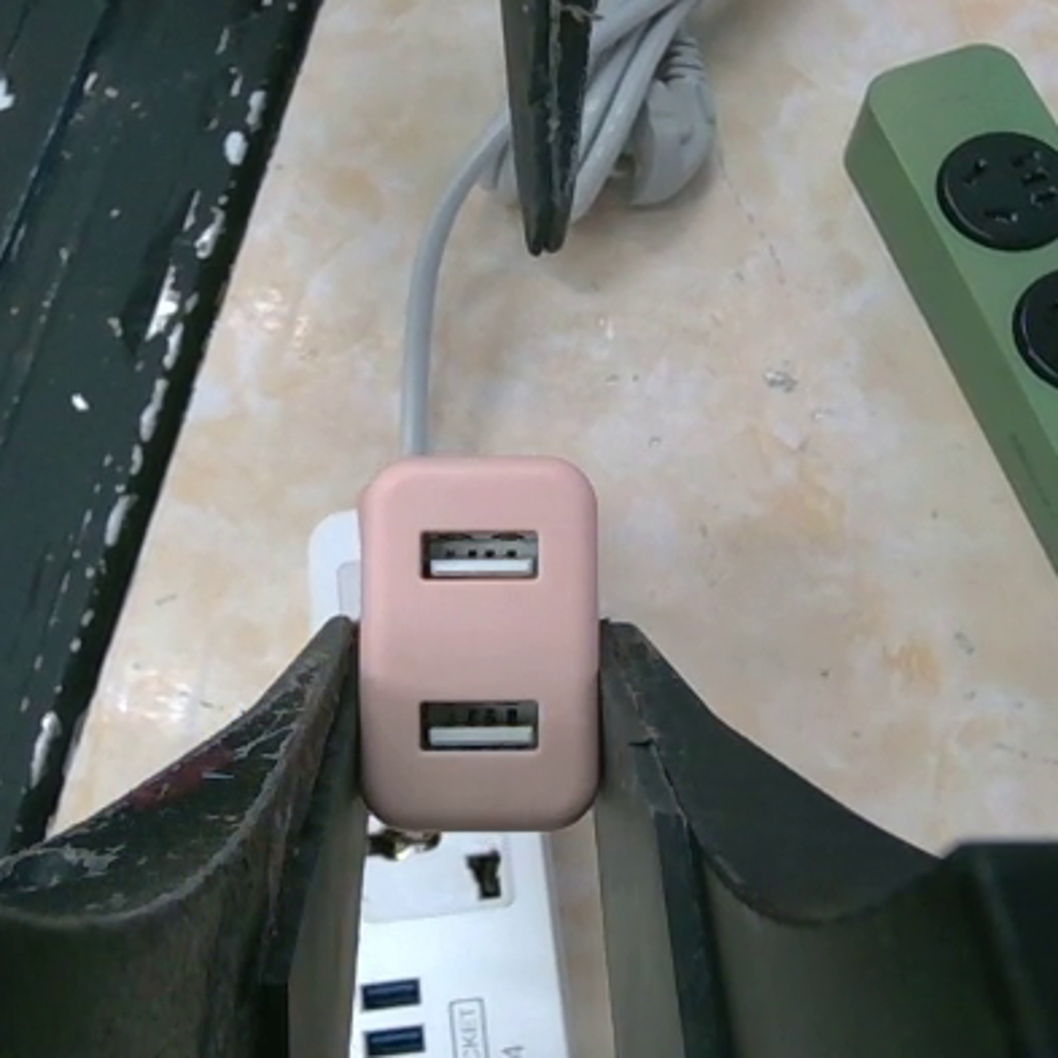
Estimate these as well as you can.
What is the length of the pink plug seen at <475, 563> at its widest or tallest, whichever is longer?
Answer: About 1.5 inches
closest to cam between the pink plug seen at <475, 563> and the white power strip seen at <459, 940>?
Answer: The pink plug
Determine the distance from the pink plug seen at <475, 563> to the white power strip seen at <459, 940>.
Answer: About 6.1 inches
